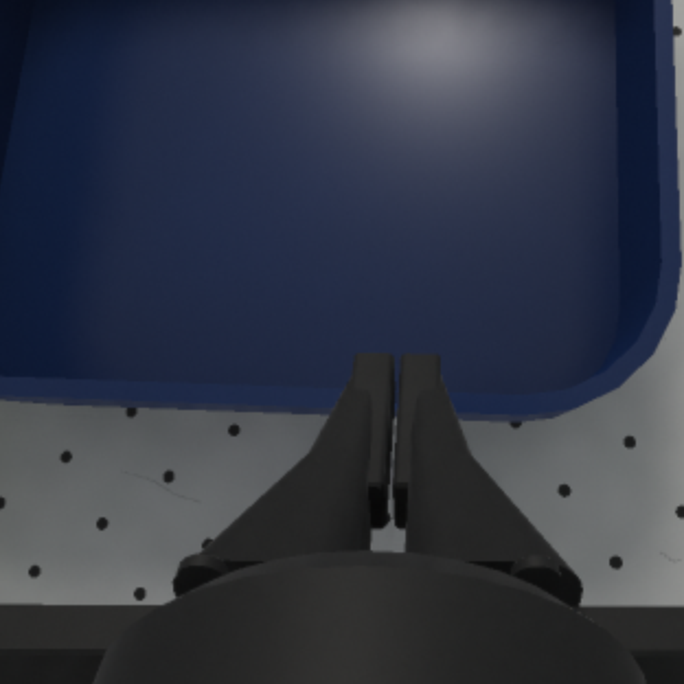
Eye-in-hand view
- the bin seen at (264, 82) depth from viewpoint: 30 centimetres
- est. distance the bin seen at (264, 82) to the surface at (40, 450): 17 centimetres
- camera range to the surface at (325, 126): 29 centimetres
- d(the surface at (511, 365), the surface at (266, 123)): 14 centimetres
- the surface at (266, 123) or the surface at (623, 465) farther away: the surface at (266, 123)
